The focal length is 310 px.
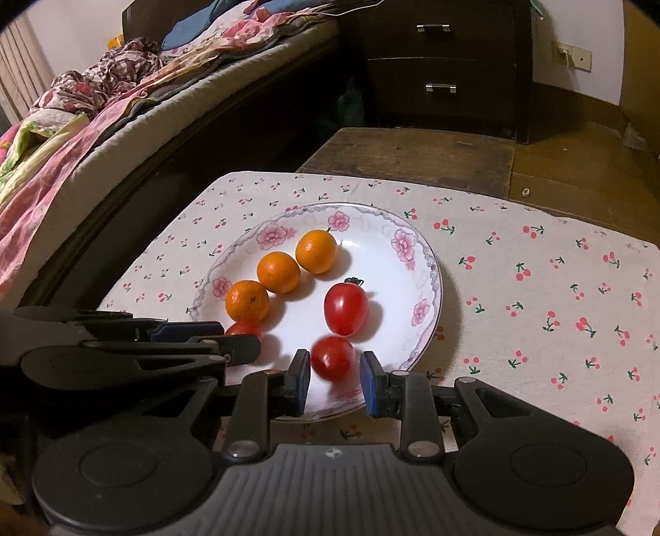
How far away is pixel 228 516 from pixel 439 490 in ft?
0.119

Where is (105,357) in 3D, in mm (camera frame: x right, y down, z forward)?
(-87, 27, 92)

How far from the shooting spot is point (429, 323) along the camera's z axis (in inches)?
6.85

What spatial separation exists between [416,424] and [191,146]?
1.721 feet

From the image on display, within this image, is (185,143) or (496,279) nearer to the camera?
(496,279)

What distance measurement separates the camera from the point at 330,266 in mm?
246

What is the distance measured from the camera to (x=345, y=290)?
0.202m

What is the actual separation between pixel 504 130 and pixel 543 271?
0.816 meters

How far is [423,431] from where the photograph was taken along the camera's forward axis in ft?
0.209

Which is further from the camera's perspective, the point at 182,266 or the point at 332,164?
the point at 332,164

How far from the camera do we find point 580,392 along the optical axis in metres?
0.144

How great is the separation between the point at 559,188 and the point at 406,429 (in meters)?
0.857

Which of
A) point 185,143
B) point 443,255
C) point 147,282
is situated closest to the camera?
point 443,255

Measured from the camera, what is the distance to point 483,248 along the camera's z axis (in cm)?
23.4

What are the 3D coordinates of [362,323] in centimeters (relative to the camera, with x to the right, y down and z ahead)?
(1.9, 2.4, 20.2)

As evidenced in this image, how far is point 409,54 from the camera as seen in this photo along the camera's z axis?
27.23 inches

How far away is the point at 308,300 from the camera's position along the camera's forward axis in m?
0.241

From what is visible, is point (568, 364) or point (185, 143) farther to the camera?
point (185, 143)

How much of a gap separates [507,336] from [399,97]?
910mm

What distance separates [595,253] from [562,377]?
120 mm

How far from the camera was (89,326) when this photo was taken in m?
0.129

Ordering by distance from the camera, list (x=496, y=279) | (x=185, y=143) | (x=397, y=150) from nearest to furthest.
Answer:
(x=496, y=279) < (x=397, y=150) < (x=185, y=143)

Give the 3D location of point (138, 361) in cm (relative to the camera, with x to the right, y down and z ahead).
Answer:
(-7.3, 2.8, 9.6)
